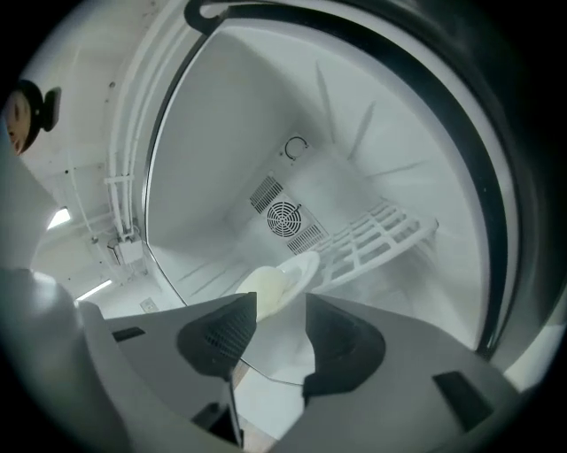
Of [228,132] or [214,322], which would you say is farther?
[228,132]

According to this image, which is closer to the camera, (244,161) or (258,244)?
(244,161)

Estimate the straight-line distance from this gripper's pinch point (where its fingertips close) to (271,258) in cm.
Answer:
24.4

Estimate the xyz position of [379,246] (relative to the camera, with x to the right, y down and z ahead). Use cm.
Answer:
(8.7, 1.6, 10.1)

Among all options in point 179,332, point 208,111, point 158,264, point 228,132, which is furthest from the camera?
point 158,264

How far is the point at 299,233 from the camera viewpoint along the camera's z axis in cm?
28.8

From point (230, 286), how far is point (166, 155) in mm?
289

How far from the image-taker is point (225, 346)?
67 mm

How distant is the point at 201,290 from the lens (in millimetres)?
244

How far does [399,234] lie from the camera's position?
0.090 m

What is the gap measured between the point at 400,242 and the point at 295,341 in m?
0.328

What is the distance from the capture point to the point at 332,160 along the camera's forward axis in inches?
8.56

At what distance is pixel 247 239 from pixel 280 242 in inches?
3.89

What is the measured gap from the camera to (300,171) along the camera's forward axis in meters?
0.249

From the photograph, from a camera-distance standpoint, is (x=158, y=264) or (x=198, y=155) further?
(x=158, y=264)

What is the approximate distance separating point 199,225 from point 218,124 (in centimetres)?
25.3

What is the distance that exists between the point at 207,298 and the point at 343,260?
272 millimetres

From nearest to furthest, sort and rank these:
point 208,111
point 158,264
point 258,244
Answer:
point 208,111 < point 158,264 < point 258,244

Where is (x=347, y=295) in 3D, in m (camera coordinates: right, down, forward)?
(0.161, 0.163, 0.282)

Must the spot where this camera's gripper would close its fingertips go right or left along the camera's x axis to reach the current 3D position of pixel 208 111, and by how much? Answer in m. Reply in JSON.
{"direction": "left", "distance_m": 0.074}

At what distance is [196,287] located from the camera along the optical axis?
0.789ft

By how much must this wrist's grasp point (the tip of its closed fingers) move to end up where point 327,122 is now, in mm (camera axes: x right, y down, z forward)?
(61, -175, 19)

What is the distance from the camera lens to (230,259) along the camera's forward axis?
0.338 m

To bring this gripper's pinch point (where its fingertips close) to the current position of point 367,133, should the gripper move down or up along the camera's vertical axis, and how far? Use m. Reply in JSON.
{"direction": "up", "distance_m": 0.123}

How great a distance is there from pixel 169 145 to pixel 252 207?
0.729 feet

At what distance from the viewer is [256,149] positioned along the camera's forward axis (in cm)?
23.1

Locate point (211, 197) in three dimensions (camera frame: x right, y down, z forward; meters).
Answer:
(-0.148, -0.065, 0.263)
